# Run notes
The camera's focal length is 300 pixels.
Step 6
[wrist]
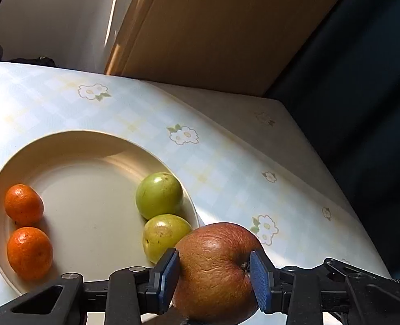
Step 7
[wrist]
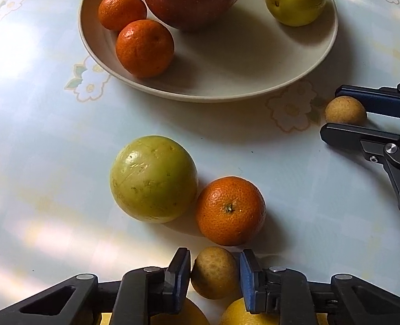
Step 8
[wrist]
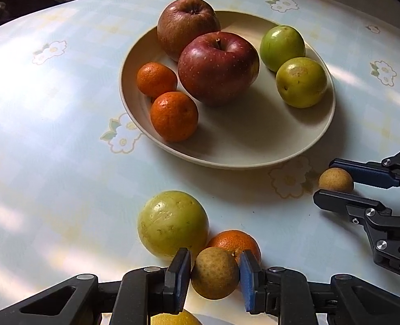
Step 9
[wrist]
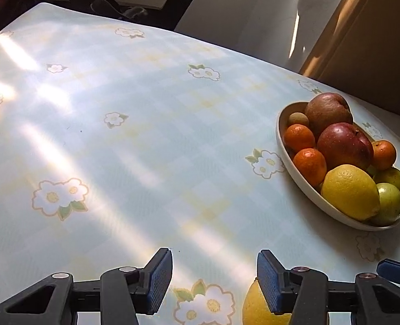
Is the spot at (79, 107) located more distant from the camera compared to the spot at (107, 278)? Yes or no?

yes

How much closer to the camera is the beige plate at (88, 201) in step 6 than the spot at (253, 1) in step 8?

8.6 cm

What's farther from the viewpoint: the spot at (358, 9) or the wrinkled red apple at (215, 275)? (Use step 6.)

the spot at (358, 9)

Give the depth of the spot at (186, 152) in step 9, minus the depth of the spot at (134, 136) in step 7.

8.8 cm

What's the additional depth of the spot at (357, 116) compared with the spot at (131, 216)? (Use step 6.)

22.8 cm

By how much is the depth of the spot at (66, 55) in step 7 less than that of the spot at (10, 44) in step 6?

56.5 cm

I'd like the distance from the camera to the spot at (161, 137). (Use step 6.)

35.5 cm

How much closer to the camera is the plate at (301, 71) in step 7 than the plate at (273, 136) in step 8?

6.1 cm

